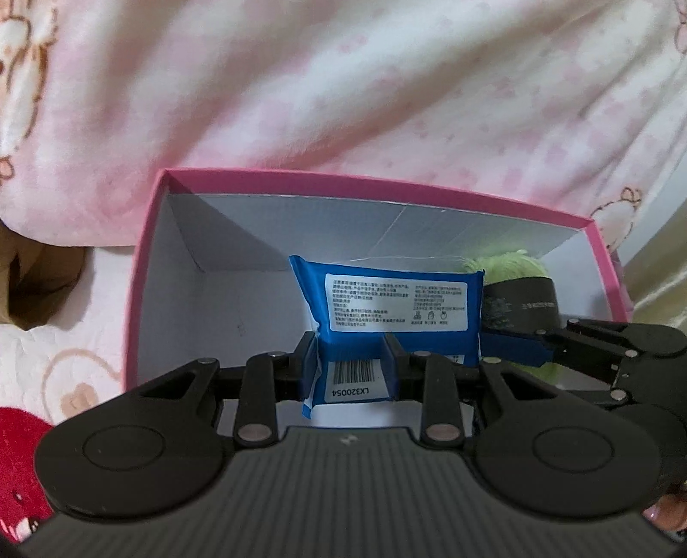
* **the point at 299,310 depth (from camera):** 20.7 centimetres
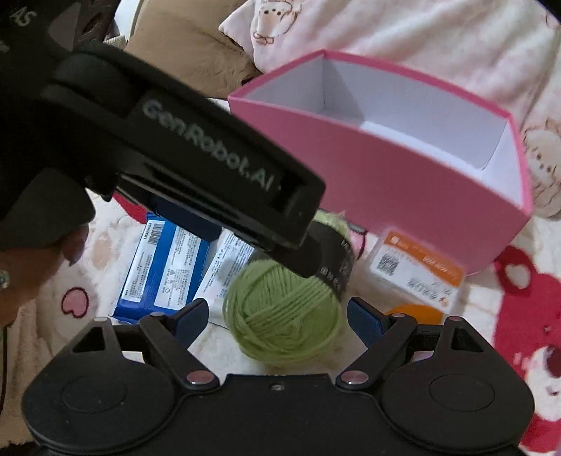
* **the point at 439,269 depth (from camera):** 19.0 centimetres
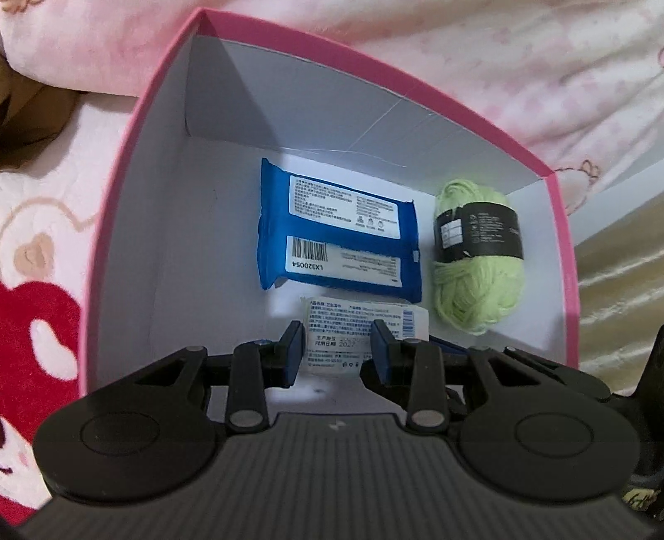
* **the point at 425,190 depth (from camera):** 25.1 centimetres
